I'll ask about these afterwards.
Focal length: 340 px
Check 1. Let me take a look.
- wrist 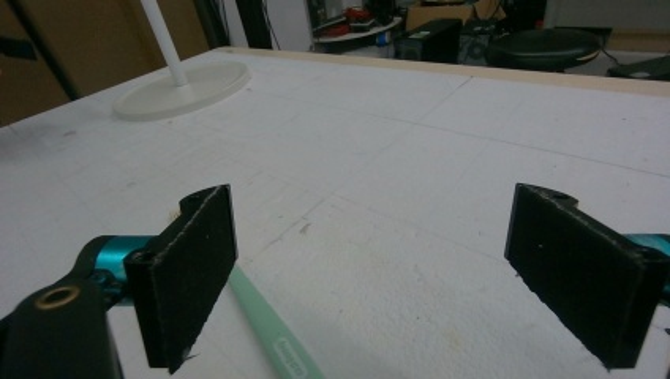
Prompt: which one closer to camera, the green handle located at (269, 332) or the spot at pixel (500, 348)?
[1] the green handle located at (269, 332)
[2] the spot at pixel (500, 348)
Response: 2

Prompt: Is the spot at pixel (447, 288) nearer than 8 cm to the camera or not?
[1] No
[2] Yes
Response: 1

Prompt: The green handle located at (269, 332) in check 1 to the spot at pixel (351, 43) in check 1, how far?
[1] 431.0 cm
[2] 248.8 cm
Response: 2

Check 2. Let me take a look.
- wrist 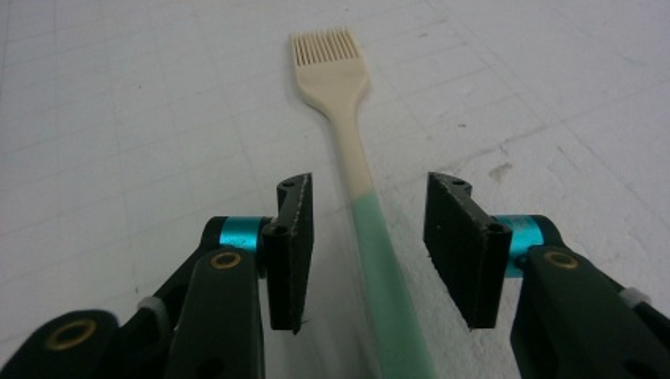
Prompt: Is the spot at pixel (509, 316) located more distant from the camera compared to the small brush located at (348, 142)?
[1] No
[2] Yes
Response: 1

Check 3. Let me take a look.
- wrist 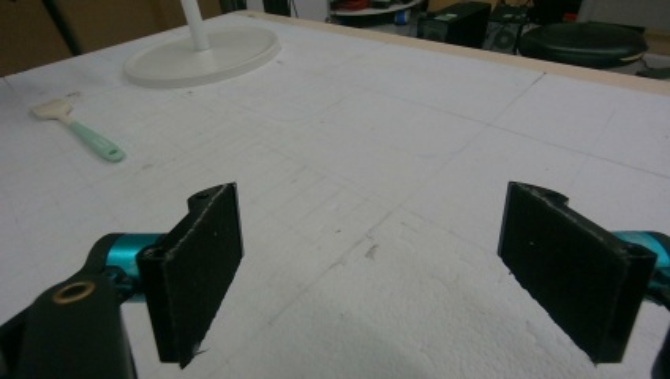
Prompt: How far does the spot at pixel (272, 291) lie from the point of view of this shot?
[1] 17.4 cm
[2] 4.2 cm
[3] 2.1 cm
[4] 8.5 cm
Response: 1

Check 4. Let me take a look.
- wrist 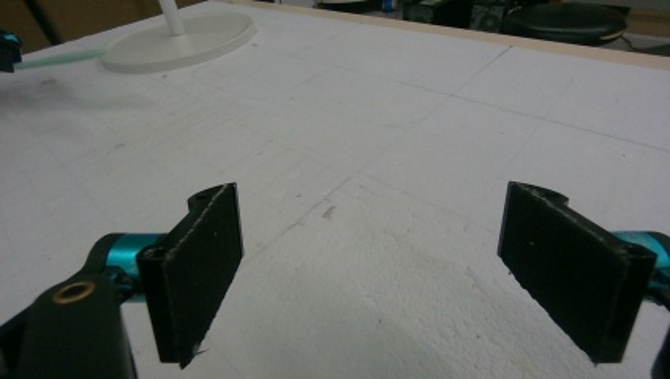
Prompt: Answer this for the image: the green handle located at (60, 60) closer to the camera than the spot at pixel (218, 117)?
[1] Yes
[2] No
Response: 2

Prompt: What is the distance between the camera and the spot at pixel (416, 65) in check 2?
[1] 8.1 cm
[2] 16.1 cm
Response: 2

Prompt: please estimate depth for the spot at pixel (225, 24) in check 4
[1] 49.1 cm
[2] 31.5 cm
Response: 1

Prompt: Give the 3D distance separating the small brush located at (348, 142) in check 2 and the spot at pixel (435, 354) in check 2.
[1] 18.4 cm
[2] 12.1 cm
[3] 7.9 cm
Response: 3

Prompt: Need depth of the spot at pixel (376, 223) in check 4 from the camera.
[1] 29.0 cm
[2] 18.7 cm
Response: 2

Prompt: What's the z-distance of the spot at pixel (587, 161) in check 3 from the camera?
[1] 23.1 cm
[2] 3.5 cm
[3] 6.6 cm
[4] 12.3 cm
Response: 1

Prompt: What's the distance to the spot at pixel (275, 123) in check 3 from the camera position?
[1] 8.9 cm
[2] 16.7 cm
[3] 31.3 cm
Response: 3

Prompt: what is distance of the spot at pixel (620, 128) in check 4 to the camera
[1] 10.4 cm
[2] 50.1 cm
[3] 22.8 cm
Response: 3

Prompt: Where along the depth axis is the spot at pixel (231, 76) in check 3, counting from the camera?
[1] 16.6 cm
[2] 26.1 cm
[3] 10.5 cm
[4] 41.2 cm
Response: 4

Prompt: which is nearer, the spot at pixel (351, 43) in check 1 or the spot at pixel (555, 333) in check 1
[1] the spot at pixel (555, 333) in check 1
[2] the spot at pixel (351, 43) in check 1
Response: 1

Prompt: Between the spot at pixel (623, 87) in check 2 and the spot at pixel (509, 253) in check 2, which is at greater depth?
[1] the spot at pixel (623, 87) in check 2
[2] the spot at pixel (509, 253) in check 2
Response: 1

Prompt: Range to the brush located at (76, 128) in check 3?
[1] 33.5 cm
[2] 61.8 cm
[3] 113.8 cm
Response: 1

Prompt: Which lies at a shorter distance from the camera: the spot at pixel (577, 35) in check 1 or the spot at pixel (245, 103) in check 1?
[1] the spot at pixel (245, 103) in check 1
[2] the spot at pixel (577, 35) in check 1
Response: 1

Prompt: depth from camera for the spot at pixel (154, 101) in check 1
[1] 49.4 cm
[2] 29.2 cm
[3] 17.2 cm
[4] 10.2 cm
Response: 1

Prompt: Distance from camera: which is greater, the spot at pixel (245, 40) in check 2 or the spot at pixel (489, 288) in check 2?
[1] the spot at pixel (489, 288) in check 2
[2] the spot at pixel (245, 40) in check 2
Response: 2

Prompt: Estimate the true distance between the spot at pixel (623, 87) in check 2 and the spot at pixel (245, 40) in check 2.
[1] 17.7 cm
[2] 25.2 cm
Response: 1

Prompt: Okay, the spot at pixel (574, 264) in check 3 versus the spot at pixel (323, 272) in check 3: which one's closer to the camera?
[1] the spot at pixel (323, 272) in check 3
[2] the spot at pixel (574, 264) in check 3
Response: 2

